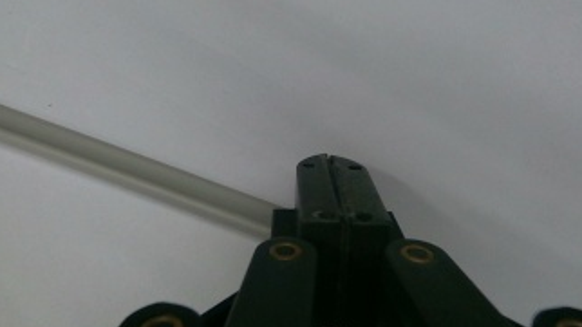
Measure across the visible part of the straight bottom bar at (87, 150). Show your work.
Actual span ≈ 1.1 cm
Endpoints: (80, 171), (92, 137)
Span in pixels = √((92 − 80)² + (171 − 137)²) = 36 px
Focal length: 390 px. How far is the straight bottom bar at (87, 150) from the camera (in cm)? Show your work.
Distance from the camera = focal length × actual span ÷ span in pixels = 390 × 1.1 ÷ 36 = 11.9 cm
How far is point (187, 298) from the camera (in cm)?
10.7
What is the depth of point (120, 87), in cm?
12.7
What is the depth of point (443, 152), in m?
0.12
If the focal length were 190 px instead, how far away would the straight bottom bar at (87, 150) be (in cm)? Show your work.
Distance from the camera = focal length × actual span ÷ span in pixels = 190 × 1.1 ÷ 36 = 5.8 cm
